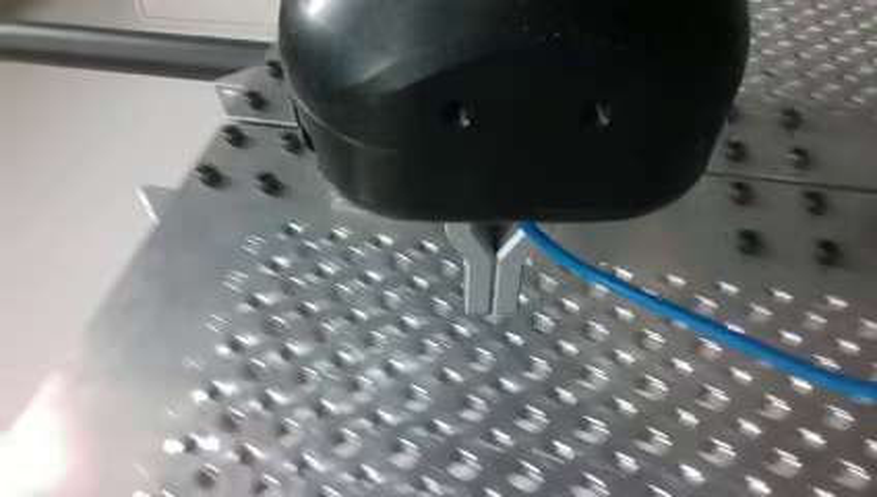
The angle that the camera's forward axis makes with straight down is 42 degrees.
